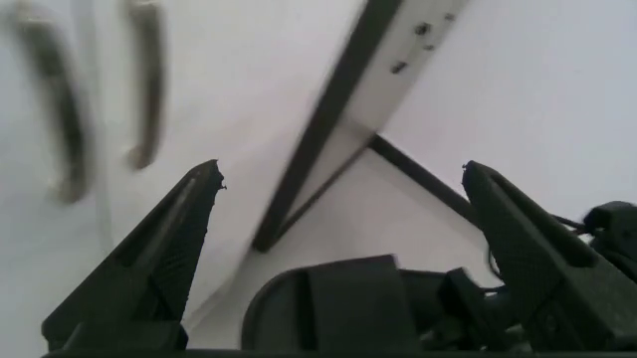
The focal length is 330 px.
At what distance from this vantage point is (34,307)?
0.753 feet

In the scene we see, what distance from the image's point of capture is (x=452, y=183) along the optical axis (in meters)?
1.256
